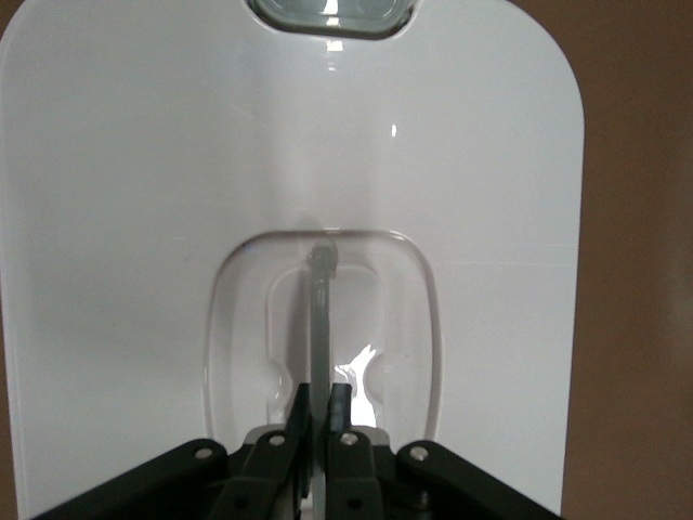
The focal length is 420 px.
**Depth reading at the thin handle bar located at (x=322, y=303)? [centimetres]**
Maybe 17 cm.

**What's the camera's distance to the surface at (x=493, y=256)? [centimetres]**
Somewhere near 21 cm.

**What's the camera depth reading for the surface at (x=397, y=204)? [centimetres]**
Approximately 20 cm.

